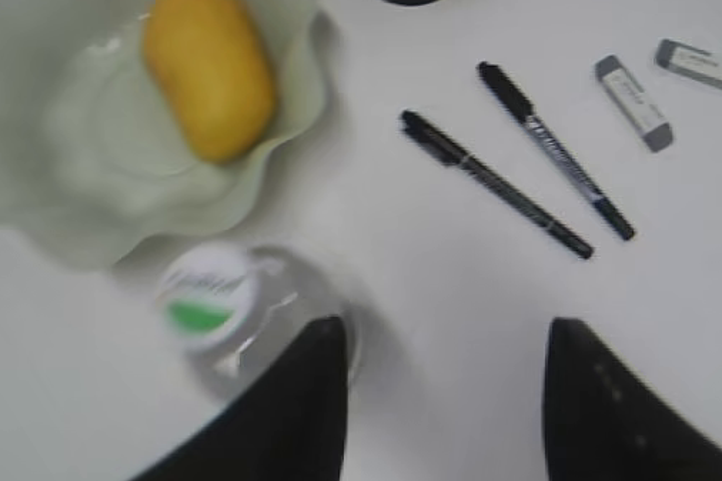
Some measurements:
Turn the image a quarter turn counterclockwise. Which of the eraser at (x=615, y=77) or the bottle at (x=234, y=306) would then be further right?
the bottle

If a depth map placed the mango at (x=206, y=57) at the distance where the bottle at (x=234, y=306) really is, would the mapped distance for the mango at (x=206, y=57) be too low or too high?
too low

If you tore the picture into two strips with a vertical tear separating the eraser at (x=615, y=77) from the bottle at (x=234, y=306), which strip would the bottle at (x=234, y=306) be on, the left or right strip?
left

In this photo, which way should my eyes move to go from the eraser at (x=615, y=77) to the bottle at (x=234, y=306), left or right?
left

Pulling the mango at (x=206, y=57) to centre it in the picture: is the trailing edge its left or right side?
left

If someone blew on the mango at (x=206, y=57) from the side facing away from the middle of the photo, which way would it drift in the image, left or right?
right

